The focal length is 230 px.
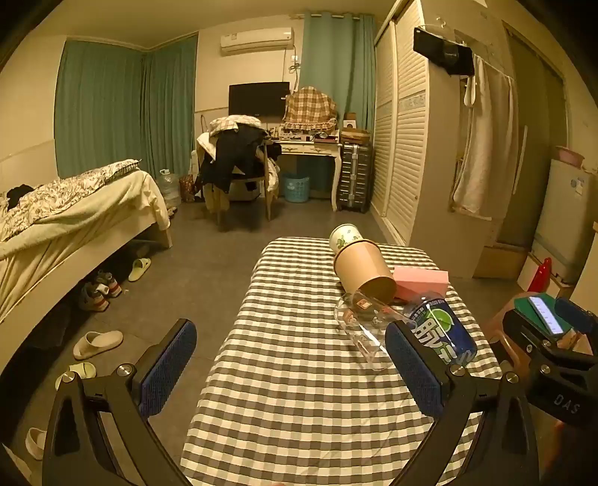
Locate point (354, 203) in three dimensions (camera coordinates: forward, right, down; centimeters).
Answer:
(226.8, 66.3, -53.4)

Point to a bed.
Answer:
[67, 224]

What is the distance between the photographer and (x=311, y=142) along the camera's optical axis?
2.048 m

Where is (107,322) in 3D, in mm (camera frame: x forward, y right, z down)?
(847, -921, 336)

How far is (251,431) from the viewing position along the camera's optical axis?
0.171 m

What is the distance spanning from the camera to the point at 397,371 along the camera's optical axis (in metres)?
0.231

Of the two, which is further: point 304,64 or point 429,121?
point 304,64

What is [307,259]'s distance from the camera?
1.526ft

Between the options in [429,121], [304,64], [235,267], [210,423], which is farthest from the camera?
[304,64]

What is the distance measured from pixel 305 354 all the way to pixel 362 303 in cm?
9.3

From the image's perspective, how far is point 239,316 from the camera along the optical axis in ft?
1.043

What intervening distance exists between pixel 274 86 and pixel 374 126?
121.3cm

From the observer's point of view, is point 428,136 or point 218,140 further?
point 218,140

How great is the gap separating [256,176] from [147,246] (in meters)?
1.018

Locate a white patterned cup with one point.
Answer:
(344, 236)

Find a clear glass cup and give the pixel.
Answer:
[364,329]

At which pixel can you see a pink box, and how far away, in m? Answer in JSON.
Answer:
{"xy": [421, 280], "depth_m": 0.313}

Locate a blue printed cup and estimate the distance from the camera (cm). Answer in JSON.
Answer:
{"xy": [445, 331], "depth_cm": 20.5}

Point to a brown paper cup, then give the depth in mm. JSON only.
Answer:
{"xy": [364, 269], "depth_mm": 311}

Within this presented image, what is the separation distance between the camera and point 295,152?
2.083m

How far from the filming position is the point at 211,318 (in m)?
0.976

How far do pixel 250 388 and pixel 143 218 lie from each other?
138.0 centimetres

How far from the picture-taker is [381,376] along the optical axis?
0.748ft
